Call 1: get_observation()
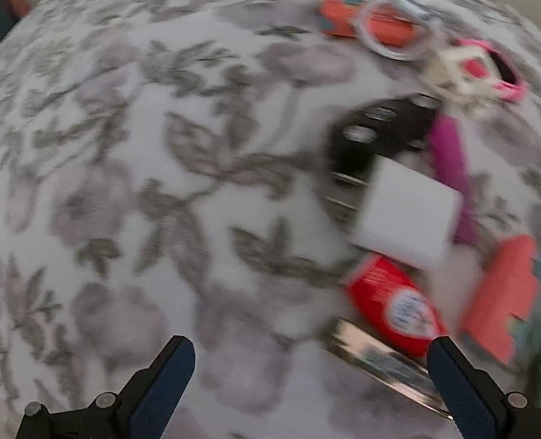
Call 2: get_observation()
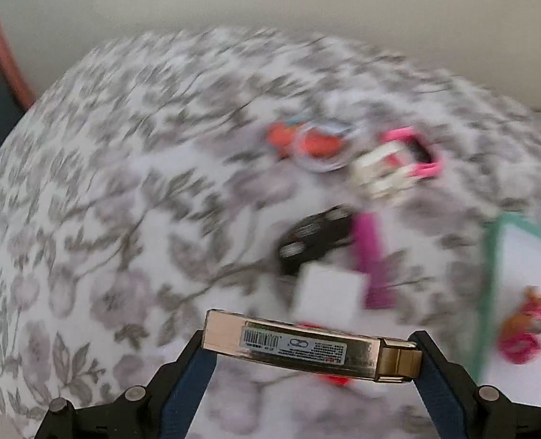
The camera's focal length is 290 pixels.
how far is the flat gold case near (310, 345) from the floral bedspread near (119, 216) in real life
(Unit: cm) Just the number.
25.5
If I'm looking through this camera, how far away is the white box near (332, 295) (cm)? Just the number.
18.9
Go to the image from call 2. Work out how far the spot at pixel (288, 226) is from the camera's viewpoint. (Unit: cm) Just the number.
24.9
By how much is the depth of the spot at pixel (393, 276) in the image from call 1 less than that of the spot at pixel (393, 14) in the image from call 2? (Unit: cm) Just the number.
23.7
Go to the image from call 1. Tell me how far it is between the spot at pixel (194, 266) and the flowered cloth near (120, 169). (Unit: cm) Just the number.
8.1
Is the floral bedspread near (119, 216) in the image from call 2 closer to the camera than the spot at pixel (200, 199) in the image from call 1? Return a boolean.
False
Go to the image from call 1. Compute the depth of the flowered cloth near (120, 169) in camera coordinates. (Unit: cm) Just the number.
16.4
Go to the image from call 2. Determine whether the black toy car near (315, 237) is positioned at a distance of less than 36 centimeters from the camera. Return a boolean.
True
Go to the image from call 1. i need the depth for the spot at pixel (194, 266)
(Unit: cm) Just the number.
14.2
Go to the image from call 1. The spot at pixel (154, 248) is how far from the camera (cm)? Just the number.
14.7
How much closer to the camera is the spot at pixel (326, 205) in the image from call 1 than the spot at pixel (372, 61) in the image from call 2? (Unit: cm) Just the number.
22.5
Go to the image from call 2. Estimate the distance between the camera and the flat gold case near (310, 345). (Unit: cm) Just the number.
9.3
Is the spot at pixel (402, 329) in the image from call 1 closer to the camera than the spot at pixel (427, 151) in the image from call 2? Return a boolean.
True
